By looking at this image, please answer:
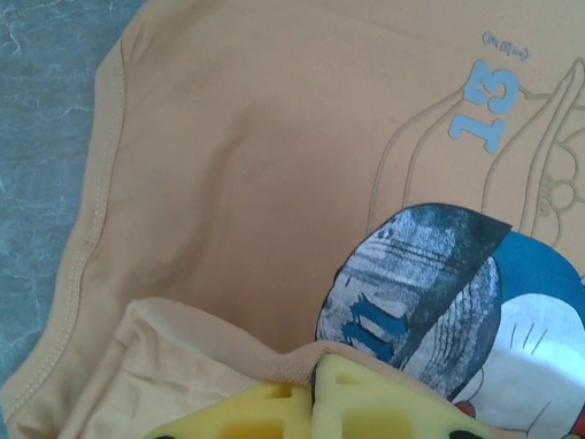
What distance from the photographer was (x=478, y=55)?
231mm

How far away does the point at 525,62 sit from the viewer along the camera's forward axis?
0.23 metres

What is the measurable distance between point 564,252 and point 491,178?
2.23 inches

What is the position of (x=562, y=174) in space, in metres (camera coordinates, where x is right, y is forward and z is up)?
(0.144, 0.234, 0.024)

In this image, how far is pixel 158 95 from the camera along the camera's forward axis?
22.2 centimetres

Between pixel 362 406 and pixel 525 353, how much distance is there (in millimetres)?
201

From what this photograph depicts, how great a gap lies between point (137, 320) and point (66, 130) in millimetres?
98

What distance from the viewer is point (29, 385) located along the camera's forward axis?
0.720 ft

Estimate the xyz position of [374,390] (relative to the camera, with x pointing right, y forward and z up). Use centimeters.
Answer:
(1.4, 7.7, -2.9)

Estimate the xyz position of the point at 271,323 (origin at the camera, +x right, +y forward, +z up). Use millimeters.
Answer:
(-10, 227, -52)

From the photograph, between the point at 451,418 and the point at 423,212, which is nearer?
the point at 451,418

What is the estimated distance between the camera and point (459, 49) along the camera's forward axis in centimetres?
23.0

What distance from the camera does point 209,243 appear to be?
0.738 ft

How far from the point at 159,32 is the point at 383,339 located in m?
0.19

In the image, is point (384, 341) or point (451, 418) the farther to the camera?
point (384, 341)

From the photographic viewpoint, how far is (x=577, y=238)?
0.23 metres

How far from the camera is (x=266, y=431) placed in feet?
0.24

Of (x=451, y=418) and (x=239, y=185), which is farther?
(x=239, y=185)

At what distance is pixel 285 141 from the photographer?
226 mm

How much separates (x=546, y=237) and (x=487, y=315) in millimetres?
52

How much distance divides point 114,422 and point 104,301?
2.20 inches
